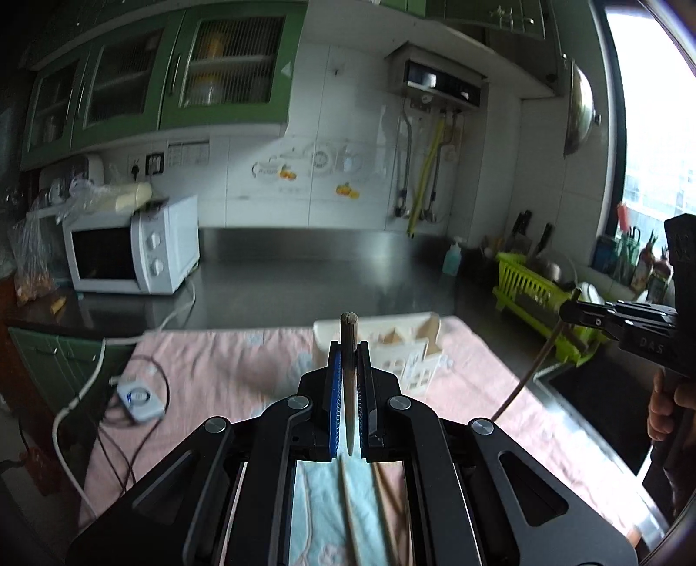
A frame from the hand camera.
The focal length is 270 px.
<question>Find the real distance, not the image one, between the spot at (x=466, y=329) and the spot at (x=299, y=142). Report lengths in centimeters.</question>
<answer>85.9 centimeters.</answer>
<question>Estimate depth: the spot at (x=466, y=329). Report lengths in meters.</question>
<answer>0.656 meters.</answer>
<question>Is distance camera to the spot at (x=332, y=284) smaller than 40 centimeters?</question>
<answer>Nope.</answer>
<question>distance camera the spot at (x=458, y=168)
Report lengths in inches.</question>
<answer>43.0 inches.</answer>
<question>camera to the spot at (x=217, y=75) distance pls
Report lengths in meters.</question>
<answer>0.555 meters.</answer>
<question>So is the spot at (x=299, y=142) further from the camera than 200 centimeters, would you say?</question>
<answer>Nope.</answer>
